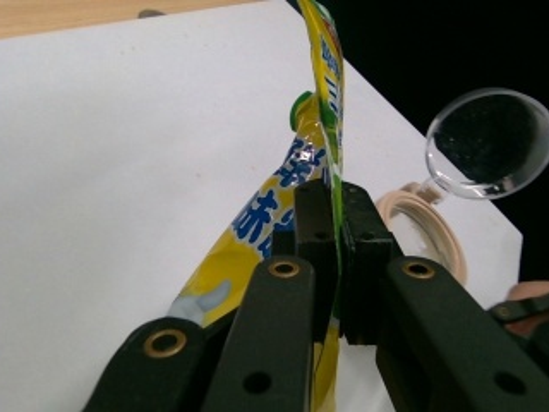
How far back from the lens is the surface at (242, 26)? It's 45.2 cm away.
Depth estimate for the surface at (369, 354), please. It's about 28.6 cm away.
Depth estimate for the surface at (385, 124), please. It's about 50.1 cm away.
